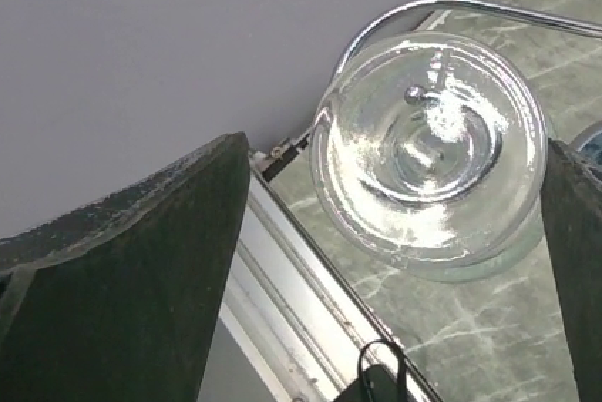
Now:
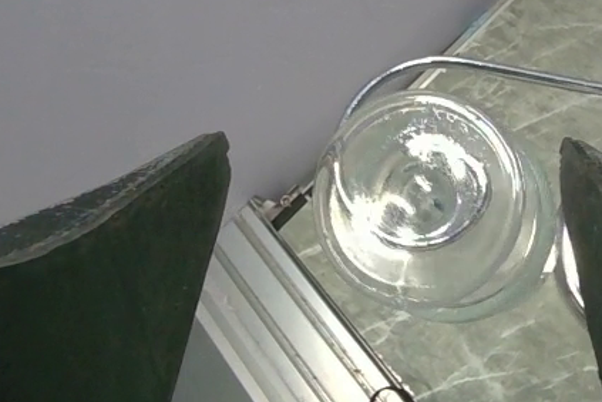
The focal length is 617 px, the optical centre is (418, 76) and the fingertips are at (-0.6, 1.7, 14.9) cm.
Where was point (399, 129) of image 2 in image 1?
[406, 74]
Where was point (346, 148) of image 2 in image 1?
[347, 96]
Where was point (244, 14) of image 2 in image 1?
out of view
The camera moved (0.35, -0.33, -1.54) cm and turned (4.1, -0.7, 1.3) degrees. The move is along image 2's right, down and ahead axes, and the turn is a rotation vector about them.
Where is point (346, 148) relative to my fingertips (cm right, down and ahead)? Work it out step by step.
Match in image 1: (347, 96)
Lens distortion: small
With the camera's turn undone = (347, 96) rotated by (-4.1, 0.7, -1.3) degrees = (355, 142)
Disparity in x = 355 − 346 = 9 px, too small to triangulate
Depth by eye ≈ 16.6 cm
Right of the camera = (x − centre x) × depth ÷ focal length = (346 − 418) × 16.6 ÷ 617 = -1.9 cm
Down from the camera = (y − centre y) × depth ÷ focal length = (148 − 76) × 16.6 ÷ 617 = 1.9 cm
Offset = (right, down, depth) − fingertips = (-1.9, 1.9, 16.6) − (-0.6, 1.7, 14.9) = (-1.3, 0.2, 1.7) cm
Between the fingers? maybe
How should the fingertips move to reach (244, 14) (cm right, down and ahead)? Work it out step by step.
Match in image 1: out of view, so can't triangulate
Depth by eye ≈ 37.6 cm
Right of the camera = (x − centre x) × depth ÷ focal length = (244 − 418) × 37.6 ÷ 617 = -10.6 cm
Down from the camera = (y − centre y) × depth ÷ focal length = (14 − 76) × 37.6 ÷ 617 = -3.8 cm
Offset = (right, down, depth) − fingertips = (-10.6, -3.8, 37.6) − (-0.6, 1.7, 14.9) = (-10.0, -5.5, 22.7) cm
Between the fingers? no
